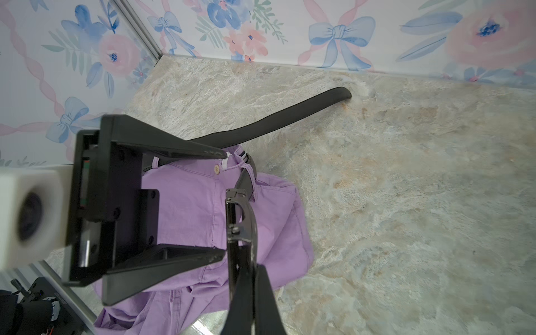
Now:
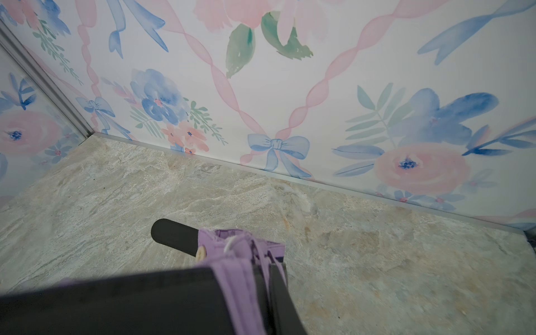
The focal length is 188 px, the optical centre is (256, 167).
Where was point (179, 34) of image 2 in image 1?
out of view
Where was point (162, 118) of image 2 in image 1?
[225, 23]
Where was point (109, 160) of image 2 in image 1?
[183, 73]
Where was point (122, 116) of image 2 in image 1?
[188, 29]
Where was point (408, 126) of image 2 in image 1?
out of view
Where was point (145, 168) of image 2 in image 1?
[214, 76]
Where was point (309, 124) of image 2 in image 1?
out of view
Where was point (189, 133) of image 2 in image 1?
[250, 36]
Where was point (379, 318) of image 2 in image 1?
[426, 166]
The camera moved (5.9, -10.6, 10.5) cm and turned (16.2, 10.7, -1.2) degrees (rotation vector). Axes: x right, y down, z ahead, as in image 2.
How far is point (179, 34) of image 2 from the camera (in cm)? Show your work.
In image 1: out of view, so can't triangulate
Depth ≈ 33.4 cm
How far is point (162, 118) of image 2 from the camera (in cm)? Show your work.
In image 1: (225, 23)
Lens distortion: small, but non-square pixels can throw off triangulation
Depth ≈ 50.1 cm
